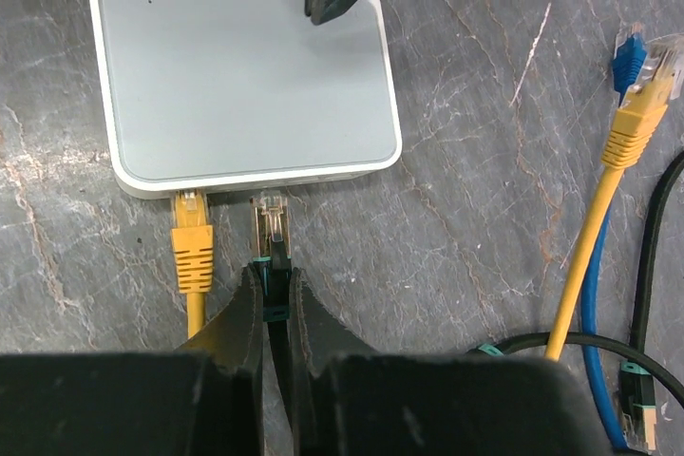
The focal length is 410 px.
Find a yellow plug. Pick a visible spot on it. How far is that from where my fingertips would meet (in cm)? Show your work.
Where the fingertips would meet: at (280, 276), depth ≈ 14.9 cm
Yellow plug: at (192, 232), depth ≈ 13.3 cm
Ahead = object depth − fingertip depth = 13.3 − 14.9 = -1.6 cm
Right of the fingertips ≈ -2.8 cm
Down from the fingertips ≈ -1.6 cm
Total distance = √(ahead² + right² + down²) = √((-1.6)² + (-2.8)² + (-1.6)²) = 3.6 cm
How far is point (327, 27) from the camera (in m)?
0.147
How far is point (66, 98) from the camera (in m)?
0.137
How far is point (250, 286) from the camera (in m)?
0.121
